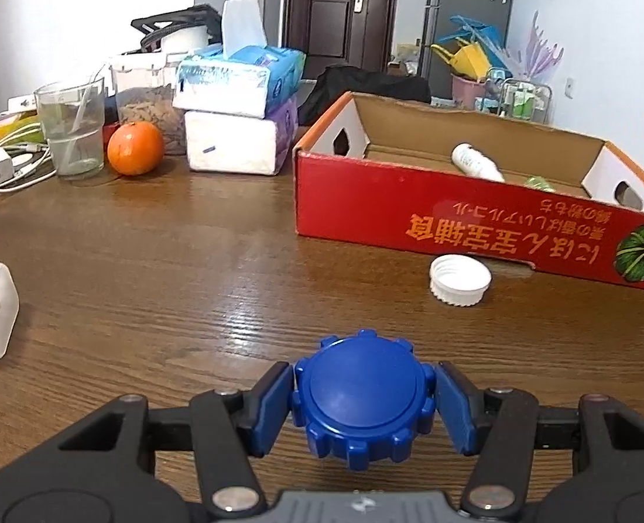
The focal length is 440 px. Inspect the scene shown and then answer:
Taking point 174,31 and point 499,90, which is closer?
point 174,31

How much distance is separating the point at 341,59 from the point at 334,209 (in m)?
4.530

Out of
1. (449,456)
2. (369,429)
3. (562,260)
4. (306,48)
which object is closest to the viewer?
(369,429)

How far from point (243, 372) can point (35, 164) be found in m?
0.423

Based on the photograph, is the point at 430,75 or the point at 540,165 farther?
the point at 430,75

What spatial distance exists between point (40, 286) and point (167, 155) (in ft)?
0.838

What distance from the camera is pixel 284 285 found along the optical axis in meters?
0.293

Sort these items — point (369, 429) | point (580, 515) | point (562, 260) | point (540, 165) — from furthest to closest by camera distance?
point (540, 165), point (562, 260), point (369, 429), point (580, 515)

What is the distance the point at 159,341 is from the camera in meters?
0.243

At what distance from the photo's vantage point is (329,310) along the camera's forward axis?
0.899 feet

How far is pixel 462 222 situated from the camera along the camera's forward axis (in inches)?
12.06

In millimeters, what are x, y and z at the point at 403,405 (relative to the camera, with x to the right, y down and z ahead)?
(25, 45, 129)

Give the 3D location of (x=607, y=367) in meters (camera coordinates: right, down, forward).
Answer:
(0.180, 0.068, 0.229)

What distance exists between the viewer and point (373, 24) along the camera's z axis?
4.074m

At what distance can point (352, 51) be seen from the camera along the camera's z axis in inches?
167.71

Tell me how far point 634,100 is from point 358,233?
1.312 meters

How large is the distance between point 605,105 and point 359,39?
11.395 feet

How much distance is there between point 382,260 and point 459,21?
2.551 m

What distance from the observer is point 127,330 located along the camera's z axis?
0.249 m

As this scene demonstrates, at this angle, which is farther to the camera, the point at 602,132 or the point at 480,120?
the point at 602,132

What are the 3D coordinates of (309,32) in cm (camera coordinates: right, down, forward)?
(-17.4, -242.5, 420.7)

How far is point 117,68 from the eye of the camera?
0.431 metres

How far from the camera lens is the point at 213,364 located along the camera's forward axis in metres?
0.231
